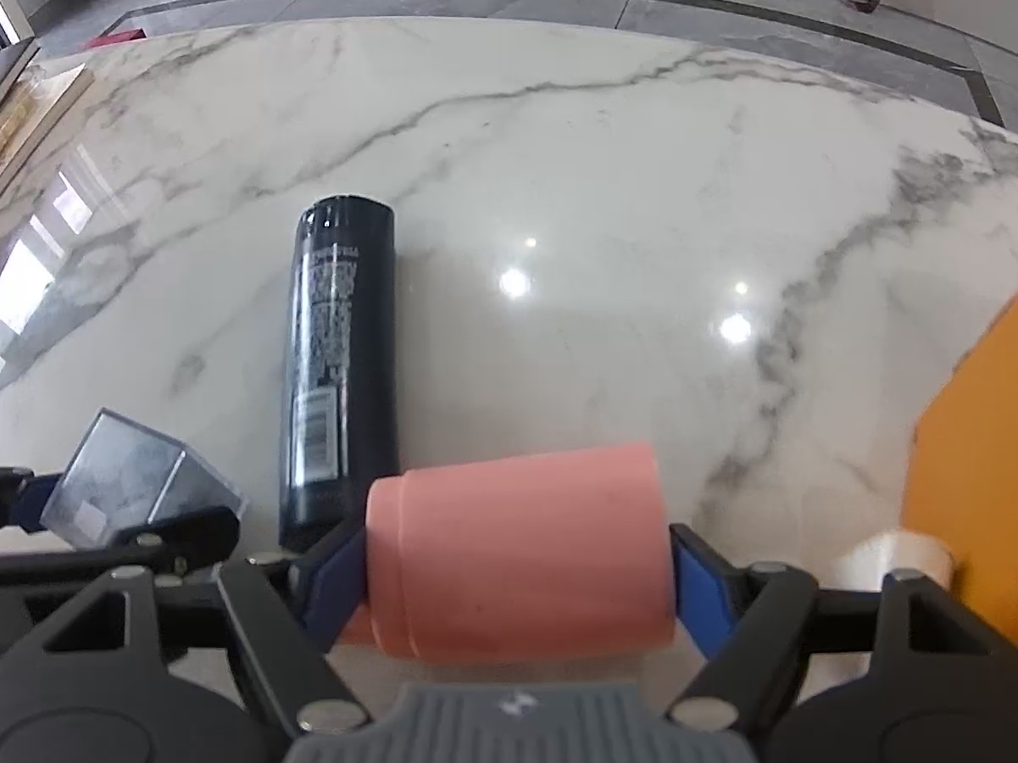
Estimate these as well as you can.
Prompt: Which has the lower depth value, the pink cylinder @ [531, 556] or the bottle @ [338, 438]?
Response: the pink cylinder

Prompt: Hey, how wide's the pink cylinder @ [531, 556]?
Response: about 4.6 centimetres

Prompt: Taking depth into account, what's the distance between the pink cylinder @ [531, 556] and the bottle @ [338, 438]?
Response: about 7.6 centimetres

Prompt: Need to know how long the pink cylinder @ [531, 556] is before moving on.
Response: about 6.6 centimetres

